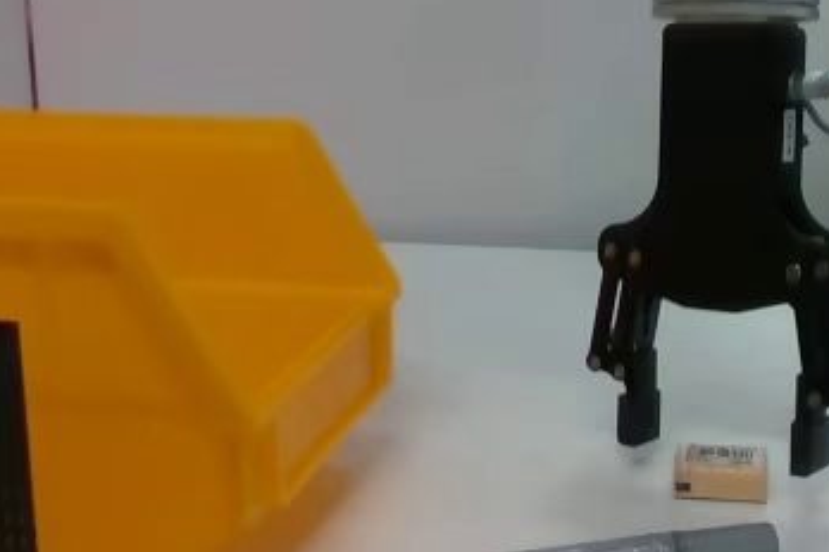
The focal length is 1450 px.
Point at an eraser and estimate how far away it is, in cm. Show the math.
Location: (720, 469)
Endpoints: (675, 470), (768, 475)
Size in the image = √((768 - 675)² + (475 - 470)²) = 93 px
Physical size ≈ 3.1 cm
Distance = focal length × physical size / size in the image = 1450 × 3.1 / 93 = 48.3 cm
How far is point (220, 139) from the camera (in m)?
0.518
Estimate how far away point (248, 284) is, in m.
0.527
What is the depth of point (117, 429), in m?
0.406
